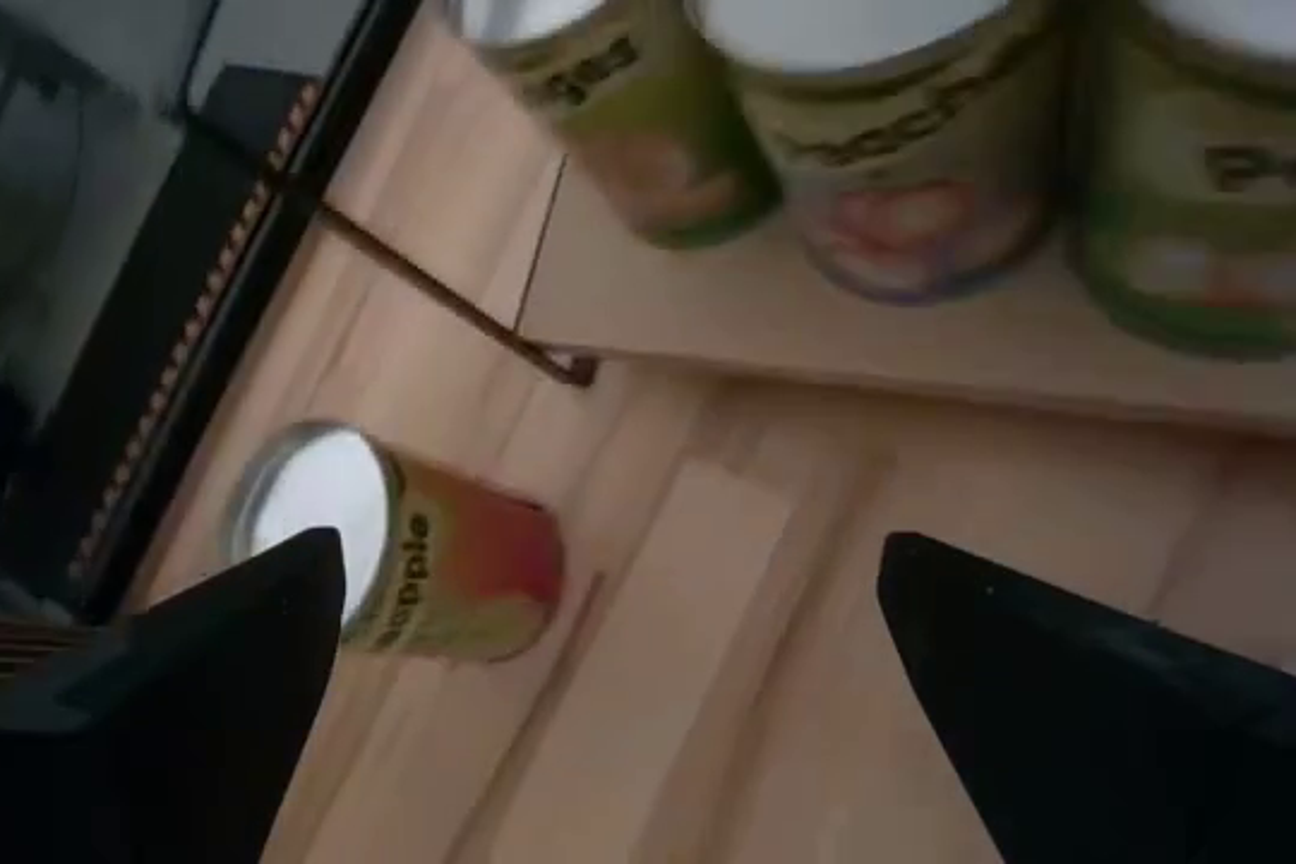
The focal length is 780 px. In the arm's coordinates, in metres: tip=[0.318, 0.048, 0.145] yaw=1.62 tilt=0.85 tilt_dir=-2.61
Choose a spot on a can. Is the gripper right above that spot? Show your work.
Can: pixel (452, 548)
Where the gripper would land: (830, 666)
Gap right in the image ~ -0.093 m
Gap up in the image ~ 0.033 m
Image right, in the arm's axes = (cos(yaw), sin(yaw)) = (cos(1.62), sin(1.62)) = (-0.049, 0.999)
Image up, in the arm's axes = (-sin(yaw), cos(yaw)) = (-0.999, -0.049)
Move = gap right * image right + gap up * image up = -0.093 * (-0.049, 0.999) + 0.033 * (-0.999, -0.049) = (-0.028, -0.095) m
Goal = tip + move = (0.318, 0.048) + (-0.028, -0.095) = (0.290, -0.047) m
Length of the move = sqrt((-0.028)**2 + (-0.095)**2) = 0.099 m
Lined up (within 0.02 m)? 0.099 >= 0.02, so no
